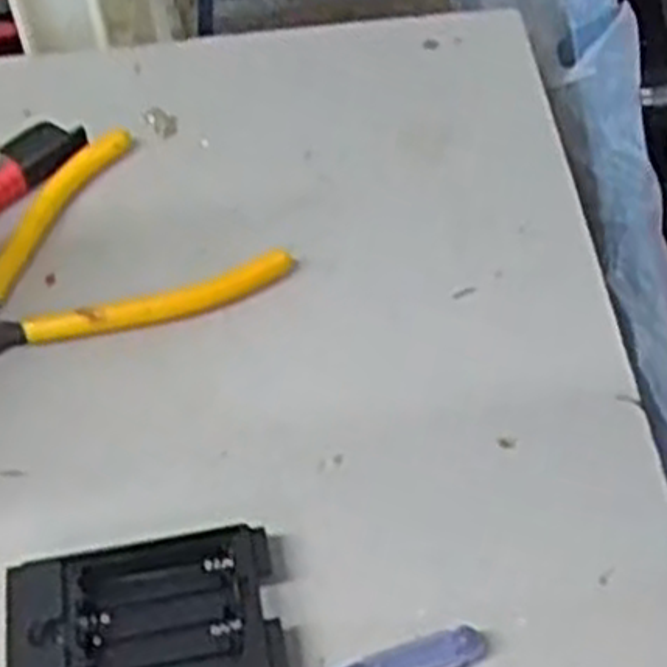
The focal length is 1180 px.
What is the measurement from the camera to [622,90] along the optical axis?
569 millimetres

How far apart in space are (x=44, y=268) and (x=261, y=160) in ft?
0.354

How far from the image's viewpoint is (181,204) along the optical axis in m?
0.510

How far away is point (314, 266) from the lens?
0.477 metres

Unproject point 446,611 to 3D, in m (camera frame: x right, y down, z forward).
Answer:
(0.036, 0.087, 0.366)

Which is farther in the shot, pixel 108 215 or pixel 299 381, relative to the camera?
pixel 108 215

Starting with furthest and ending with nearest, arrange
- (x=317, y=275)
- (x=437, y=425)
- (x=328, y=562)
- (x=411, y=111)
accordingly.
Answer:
(x=411, y=111)
(x=317, y=275)
(x=437, y=425)
(x=328, y=562)

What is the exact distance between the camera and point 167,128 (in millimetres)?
539

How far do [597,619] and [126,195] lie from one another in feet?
0.885

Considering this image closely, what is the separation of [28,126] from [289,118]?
122 millimetres

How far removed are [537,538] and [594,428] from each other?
50 millimetres

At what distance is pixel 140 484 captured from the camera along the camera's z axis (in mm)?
412

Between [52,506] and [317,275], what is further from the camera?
[317,275]

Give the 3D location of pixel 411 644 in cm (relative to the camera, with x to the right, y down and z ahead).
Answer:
(2.4, 9.4, 35.3)

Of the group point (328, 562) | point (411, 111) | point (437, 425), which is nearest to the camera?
point (328, 562)

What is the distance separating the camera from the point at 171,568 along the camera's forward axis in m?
0.375

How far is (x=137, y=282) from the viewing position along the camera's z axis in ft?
1.584

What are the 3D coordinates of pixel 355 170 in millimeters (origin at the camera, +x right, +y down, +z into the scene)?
(9, -70, 512)

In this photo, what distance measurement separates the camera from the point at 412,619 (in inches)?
14.41

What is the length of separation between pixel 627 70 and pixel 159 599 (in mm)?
352

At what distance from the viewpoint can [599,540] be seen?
14.92 inches

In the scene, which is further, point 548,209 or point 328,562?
point 548,209

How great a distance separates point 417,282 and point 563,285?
0.188ft
